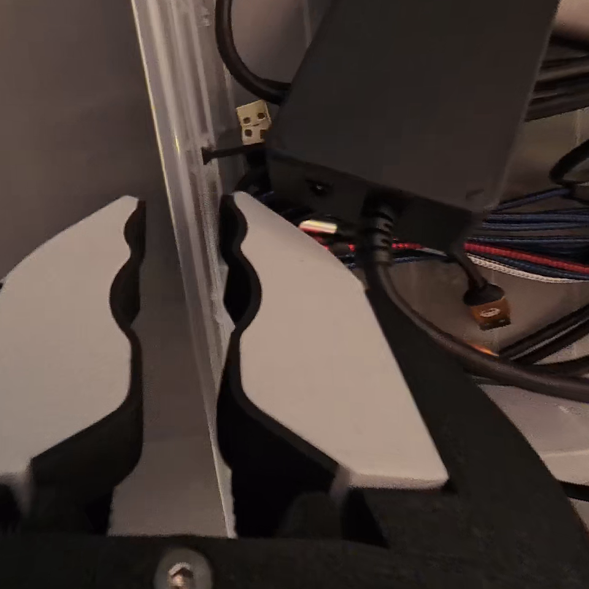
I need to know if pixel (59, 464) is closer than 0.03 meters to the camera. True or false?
False.
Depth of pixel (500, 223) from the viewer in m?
0.201
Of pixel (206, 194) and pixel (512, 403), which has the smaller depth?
pixel (206, 194)
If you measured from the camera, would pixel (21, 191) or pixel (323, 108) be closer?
pixel (323, 108)
